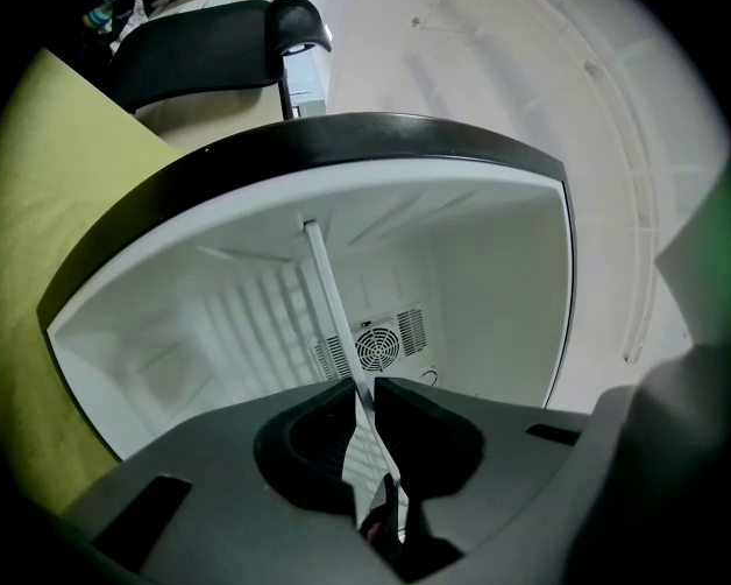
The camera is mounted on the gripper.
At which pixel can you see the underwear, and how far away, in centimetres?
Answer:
Underwear not visible
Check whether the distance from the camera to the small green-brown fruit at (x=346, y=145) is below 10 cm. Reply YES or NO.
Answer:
No small green-brown fruit in view
The fridge at (x=490, y=286) vs pixel (x=348, y=197), which is nearer the lens?
Answer:
Pixel (x=348, y=197)
Please tell me the depth of pixel (x=347, y=203) as seen from the camera.
Answer:
7.6 cm
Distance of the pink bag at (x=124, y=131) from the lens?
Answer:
Pink bag not visible
